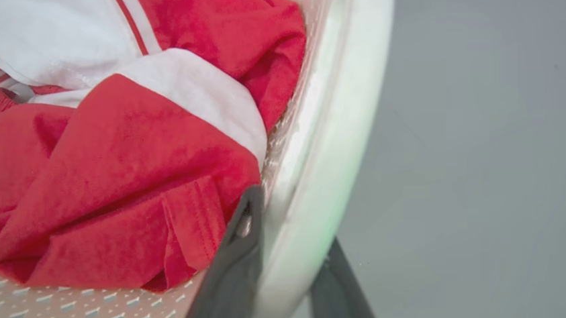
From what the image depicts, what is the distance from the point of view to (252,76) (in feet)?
0.771

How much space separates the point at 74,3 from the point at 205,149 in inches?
5.22

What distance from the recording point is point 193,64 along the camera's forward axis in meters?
0.205

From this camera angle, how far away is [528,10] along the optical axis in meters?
0.414

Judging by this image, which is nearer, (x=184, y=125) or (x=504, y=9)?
(x=184, y=125)

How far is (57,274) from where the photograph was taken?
0.174m

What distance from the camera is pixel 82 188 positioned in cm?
17.3

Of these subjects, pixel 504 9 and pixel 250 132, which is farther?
pixel 504 9

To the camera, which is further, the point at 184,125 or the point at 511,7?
the point at 511,7

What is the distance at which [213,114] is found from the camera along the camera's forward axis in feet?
0.657

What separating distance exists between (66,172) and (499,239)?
0.329 meters

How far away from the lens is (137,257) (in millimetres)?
178

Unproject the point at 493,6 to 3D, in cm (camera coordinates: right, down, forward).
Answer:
(25.8, -18.8, 41.2)

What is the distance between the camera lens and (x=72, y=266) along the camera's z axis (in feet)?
0.565

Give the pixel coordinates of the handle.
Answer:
(328, 125)

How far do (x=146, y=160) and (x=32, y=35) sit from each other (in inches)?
4.85

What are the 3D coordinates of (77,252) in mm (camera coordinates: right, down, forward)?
(-112, 51, 173)
